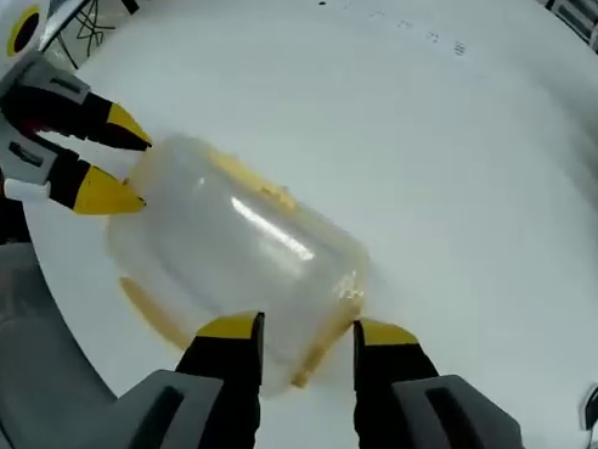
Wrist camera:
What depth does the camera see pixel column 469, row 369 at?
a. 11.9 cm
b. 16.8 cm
b
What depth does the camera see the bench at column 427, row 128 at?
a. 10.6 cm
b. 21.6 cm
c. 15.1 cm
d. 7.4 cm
b
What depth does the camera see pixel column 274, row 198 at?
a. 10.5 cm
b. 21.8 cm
b
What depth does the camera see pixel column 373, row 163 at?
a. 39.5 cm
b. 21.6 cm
b
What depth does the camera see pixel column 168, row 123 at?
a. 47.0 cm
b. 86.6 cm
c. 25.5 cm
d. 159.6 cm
c
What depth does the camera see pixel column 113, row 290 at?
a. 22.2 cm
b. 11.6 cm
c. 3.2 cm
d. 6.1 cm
a
